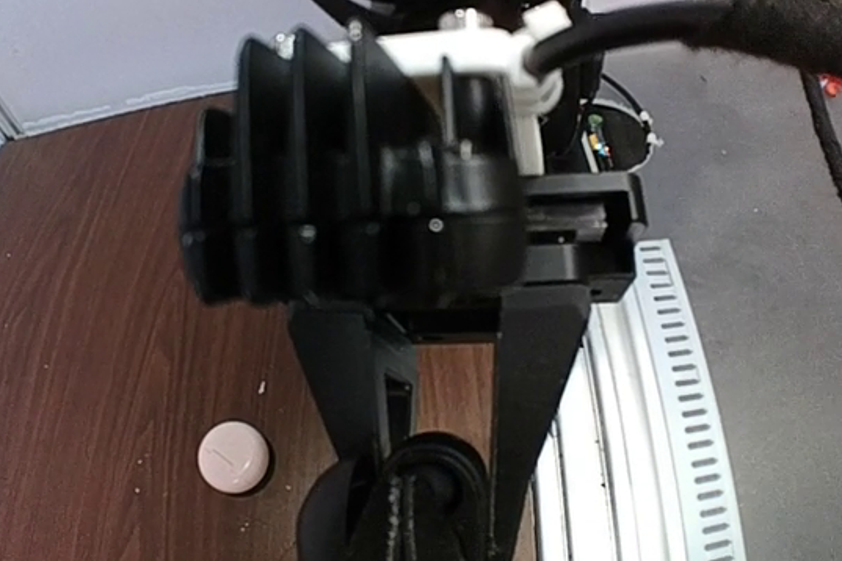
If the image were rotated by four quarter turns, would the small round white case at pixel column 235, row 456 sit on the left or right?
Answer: left
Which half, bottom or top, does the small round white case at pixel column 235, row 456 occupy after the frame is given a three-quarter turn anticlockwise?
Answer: top
